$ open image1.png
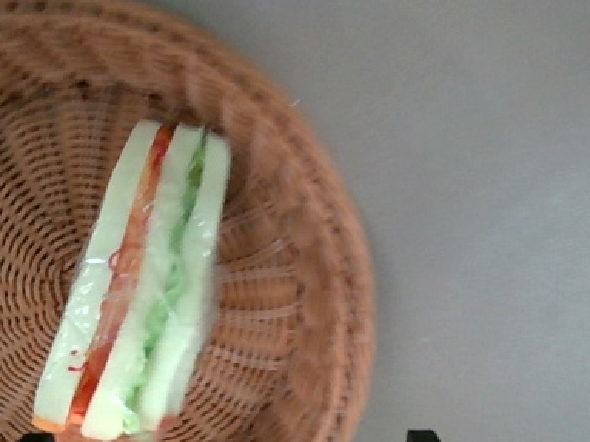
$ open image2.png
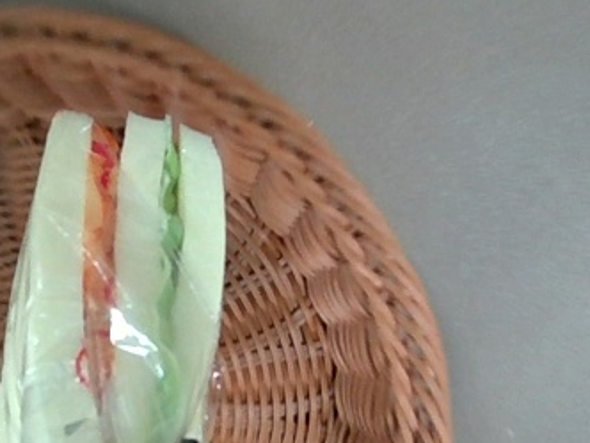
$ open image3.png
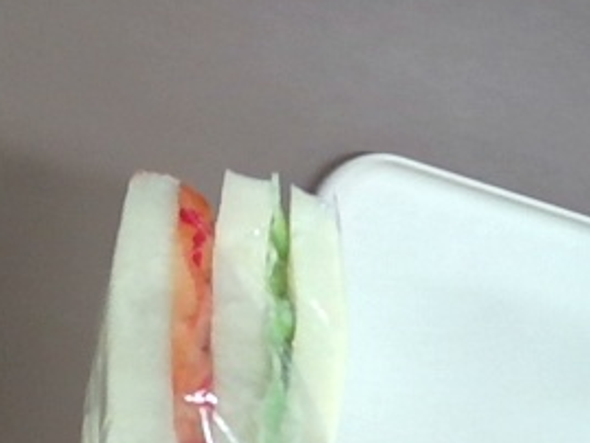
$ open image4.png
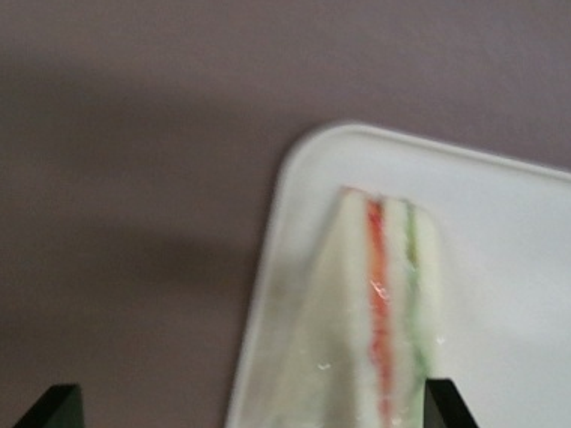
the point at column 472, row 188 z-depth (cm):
28.5
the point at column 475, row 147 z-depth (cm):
28.1
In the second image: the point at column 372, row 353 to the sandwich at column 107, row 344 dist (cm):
12.5
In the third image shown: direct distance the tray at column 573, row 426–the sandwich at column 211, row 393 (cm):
39.0
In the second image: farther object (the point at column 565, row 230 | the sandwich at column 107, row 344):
point at column 565, row 230
